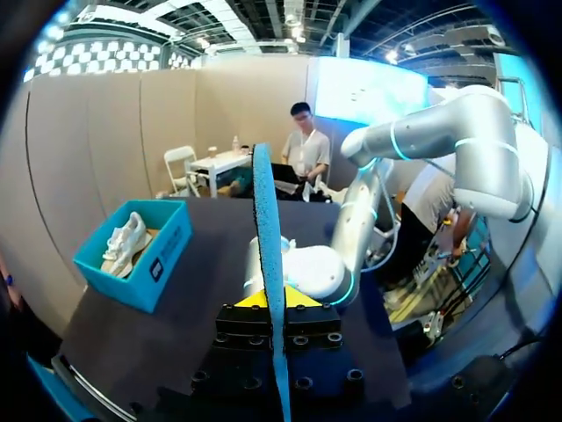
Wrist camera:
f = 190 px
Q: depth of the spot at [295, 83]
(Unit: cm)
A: approx. 167 cm
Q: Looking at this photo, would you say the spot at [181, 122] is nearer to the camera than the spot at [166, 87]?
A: no
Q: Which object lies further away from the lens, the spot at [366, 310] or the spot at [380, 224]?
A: the spot at [380, 224]
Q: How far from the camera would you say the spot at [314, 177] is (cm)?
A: approx. 171 cm
